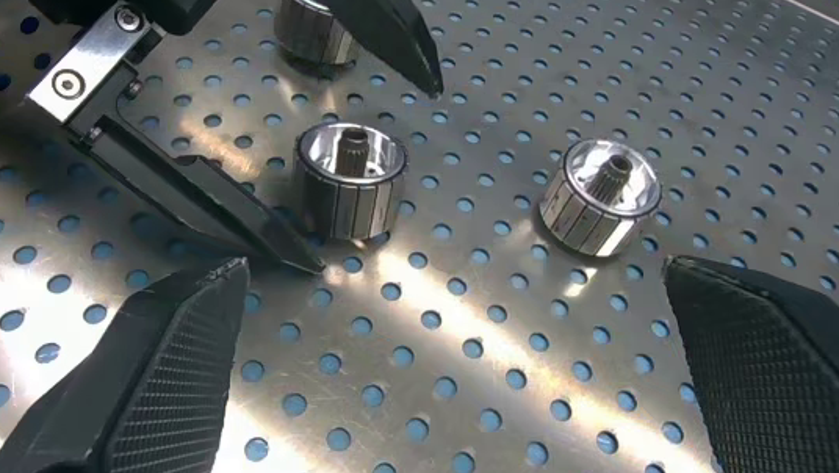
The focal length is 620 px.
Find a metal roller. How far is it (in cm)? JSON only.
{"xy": [349, 166], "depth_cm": 19.3}
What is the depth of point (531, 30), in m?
0.301
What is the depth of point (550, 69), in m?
0.285
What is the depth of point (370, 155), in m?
0.202
